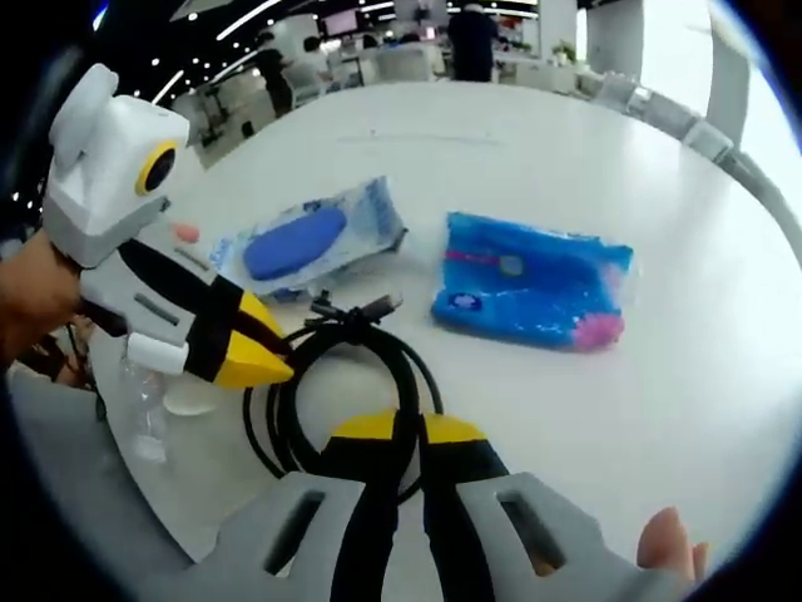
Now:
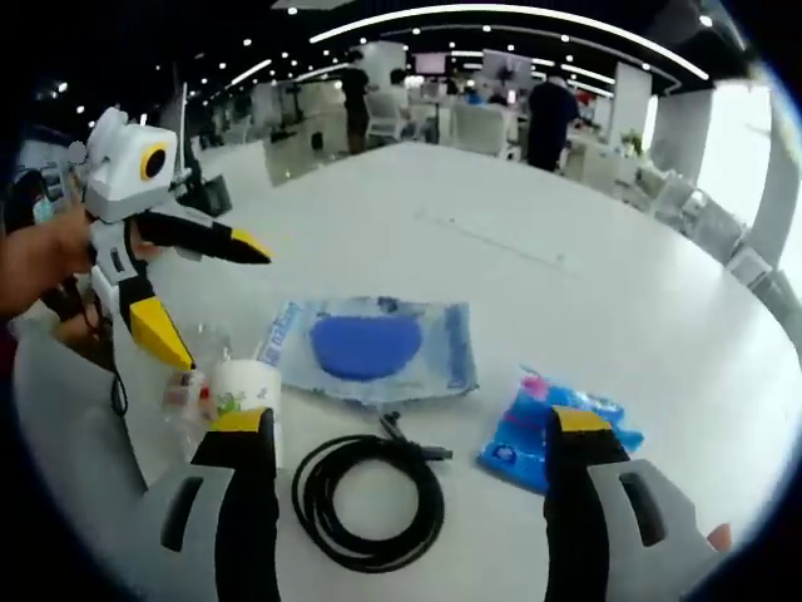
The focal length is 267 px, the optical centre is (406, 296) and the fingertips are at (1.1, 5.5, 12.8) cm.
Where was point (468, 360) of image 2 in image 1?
[392, 215]
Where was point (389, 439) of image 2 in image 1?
[323, 319]
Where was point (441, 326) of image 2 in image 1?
[364, 203]
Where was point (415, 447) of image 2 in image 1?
[354, 312]
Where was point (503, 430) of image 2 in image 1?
[452, 273]
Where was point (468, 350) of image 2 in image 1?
[389, 207]
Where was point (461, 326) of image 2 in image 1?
[380, 192]
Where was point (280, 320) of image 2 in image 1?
[214, 255]
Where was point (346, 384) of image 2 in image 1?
[275, 281]
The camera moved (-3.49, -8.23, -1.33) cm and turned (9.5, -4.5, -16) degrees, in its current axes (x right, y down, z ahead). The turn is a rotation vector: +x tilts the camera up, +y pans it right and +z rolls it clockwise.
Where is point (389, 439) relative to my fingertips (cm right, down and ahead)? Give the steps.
Match in image 1: (323, 319)
Lens distortion: too large to triangulate
Depth ≈ 18.8 cm
Right of the camera ≈ -1.4 cm
Down from the camera ≈ 11.3 cm
Offset = (right, down, depth) - fingertips = (-1.4, 11.3, 18.8) - (1.1, 5.5, 12.8) = (-2.5, 5.8, 6.0) cm
Between the fingers? no
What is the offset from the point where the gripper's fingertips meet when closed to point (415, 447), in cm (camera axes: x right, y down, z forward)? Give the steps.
Match in image 1: (354, 312)
Lens distortion: too large to triangulate
Depth ≈ 17.6 cm
Right of the camera ≈ 0.7 cm
Down from the camera ≈ 11.2 cm
Offset = (right, down, depth) - fingertips = (0.7, 11.2, 17.6) - (1.1, 5.5, 12.8) = (-0.4, 5.7, 4.8) cm
Between the fingers? no
